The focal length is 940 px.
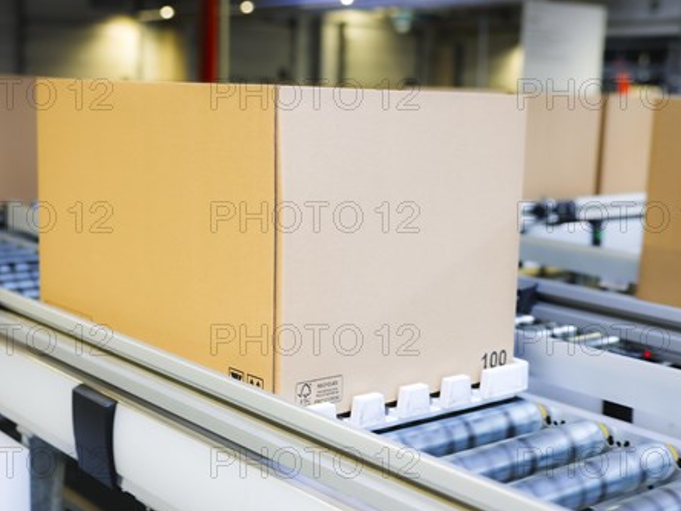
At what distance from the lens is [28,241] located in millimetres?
2873

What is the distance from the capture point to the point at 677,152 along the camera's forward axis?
6.31 feet

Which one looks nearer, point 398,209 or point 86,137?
point 398,209

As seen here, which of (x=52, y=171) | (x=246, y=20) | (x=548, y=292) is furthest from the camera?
(x=246, y=20)

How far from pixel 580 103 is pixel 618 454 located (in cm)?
235

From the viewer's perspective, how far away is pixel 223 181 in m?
1.27

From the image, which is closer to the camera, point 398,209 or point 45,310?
point 398,209

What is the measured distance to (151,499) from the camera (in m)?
1.41

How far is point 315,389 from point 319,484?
167 millimetres

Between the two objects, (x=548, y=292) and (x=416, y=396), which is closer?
(x=416, y=396)

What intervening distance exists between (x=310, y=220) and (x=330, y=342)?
176 millimetres

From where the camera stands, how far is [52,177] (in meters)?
1.70

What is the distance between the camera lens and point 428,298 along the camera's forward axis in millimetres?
1373

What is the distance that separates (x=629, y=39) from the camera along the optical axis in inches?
497

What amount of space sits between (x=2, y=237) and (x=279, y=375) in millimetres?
1957

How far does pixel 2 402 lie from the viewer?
175 cm

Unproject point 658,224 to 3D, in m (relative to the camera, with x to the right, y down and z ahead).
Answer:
(0.67, -0.06, 1.96)

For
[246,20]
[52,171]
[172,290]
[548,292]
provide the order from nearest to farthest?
[172,290] → [52,171] → [548,292] → [246,20]

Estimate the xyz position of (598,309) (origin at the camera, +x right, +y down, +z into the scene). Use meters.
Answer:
(0.54, 0.11, 1.95)

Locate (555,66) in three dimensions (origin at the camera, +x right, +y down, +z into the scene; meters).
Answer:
(1.50, -1.31, 6.49)

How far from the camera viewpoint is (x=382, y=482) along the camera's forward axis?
106cm

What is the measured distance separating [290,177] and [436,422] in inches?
17.6

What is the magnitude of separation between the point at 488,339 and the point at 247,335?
41cm
